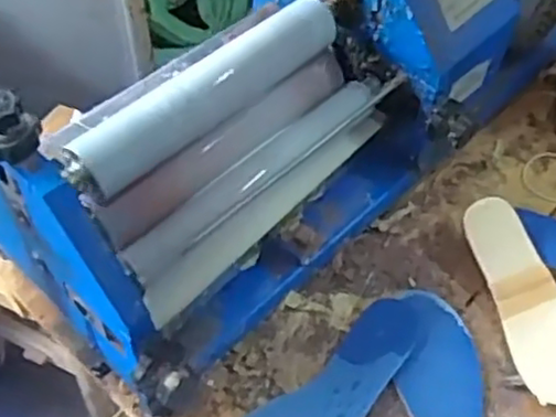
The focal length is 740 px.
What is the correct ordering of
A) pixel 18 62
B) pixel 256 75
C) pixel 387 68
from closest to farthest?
pixel 256 75, pixel 387 68, pixel 18 62

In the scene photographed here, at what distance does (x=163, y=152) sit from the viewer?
574mm

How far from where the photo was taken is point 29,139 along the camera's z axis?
0.46 meters

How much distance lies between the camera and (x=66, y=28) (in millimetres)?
1245

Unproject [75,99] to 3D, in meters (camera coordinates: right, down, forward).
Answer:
(-0.378, -0.203, 1.371)

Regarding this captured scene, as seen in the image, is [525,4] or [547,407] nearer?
[547,407]

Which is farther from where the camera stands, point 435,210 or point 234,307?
point 435,210

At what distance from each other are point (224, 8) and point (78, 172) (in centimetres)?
130.0

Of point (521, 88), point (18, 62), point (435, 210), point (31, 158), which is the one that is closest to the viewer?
point (31, 158)

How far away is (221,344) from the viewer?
62.3 centimetres

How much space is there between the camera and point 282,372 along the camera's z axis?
640 millimetres

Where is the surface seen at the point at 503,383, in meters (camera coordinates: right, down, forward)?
(0.195, 0.151, 0.639)

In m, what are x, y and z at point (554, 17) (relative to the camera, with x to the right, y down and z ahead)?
(0.307, -0.213, 0.810)

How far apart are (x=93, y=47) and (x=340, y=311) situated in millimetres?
792

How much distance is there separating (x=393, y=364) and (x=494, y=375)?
9.0 cm

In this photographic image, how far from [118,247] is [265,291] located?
0.15 meters

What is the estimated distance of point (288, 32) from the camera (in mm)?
615

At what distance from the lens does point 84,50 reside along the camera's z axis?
4.204ft

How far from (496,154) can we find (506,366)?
25.0 centimetres

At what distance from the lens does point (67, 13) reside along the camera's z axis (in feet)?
4.00

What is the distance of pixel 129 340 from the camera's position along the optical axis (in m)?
0.51

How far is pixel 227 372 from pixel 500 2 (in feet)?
1.40

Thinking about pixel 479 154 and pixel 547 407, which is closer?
pixel 547 407
